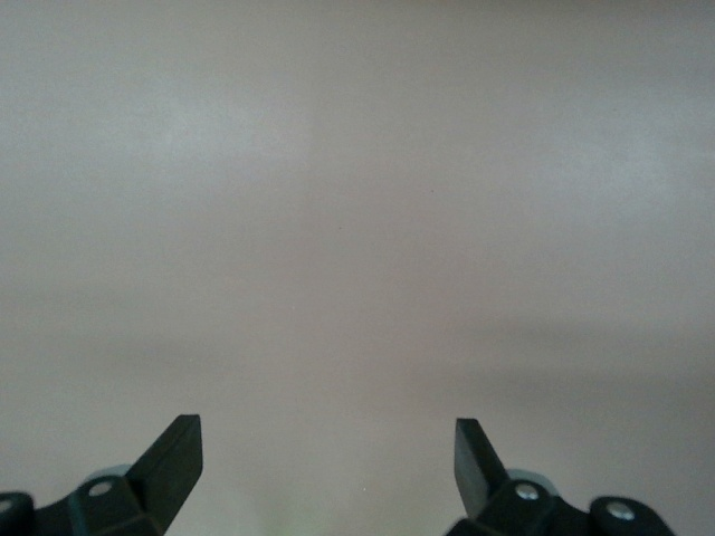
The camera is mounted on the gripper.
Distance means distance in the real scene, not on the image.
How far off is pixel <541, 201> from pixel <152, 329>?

Pixel <152, 329> and pixel <541, 201> are 21.8 in apart.

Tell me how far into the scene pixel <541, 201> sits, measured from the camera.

Pixel <541, 201> sits 21.8 in from the camera.

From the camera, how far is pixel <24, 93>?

Pixel <24, 93> has a depth from the camera of 22.1 in.

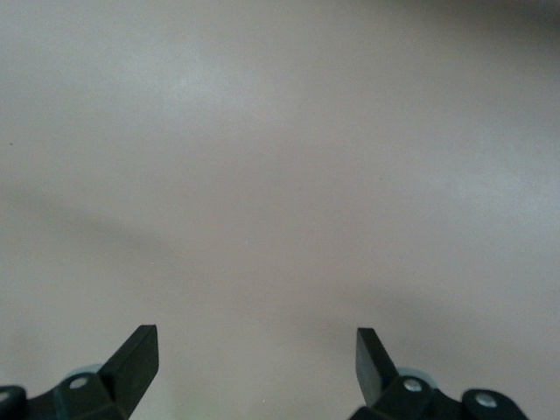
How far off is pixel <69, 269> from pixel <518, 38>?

Pixel <518, 38> and pixel <69, 269> are 32.1 in apart.

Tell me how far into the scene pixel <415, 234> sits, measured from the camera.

Pixel <415, 234> sits 21.5 in from the camera.

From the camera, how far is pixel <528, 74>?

Pixel <528, 74> has a depth from the camera of 20.0 in.

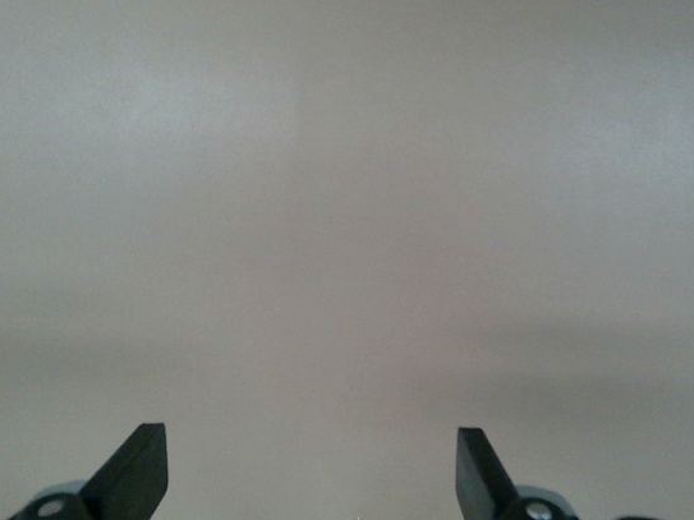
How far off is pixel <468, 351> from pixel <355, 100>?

Pixel <355, 100> and pixel <468, 351> are 12.5 in apart.

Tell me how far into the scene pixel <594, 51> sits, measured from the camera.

Pixel <594, 51> sits 20.9 in from the camera.

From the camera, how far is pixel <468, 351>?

Pixel <468, 351> has a depth from the camera of 22.9 in.

